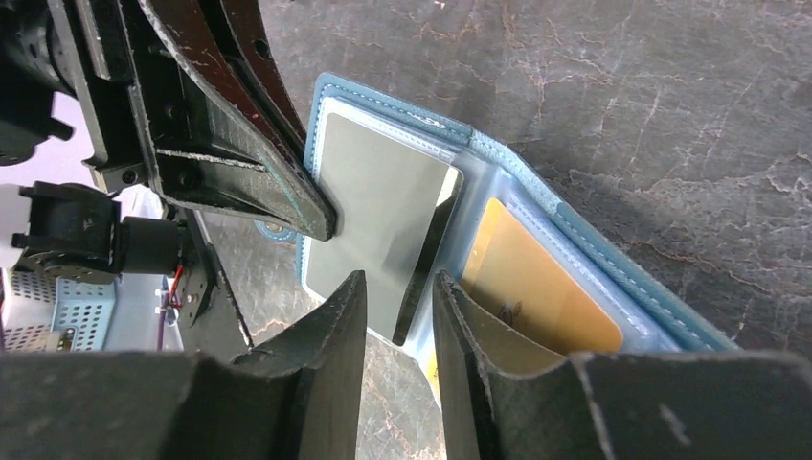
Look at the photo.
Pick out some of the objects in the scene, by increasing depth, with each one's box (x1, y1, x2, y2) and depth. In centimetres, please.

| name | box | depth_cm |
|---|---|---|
| tan card | [462, 198, 623, 355] | 12.3 |
| gray card | [304, 113, 462, 339] | 14.5 |
| white plastic basket | [2, 269, 56, 352] | 65.8 |

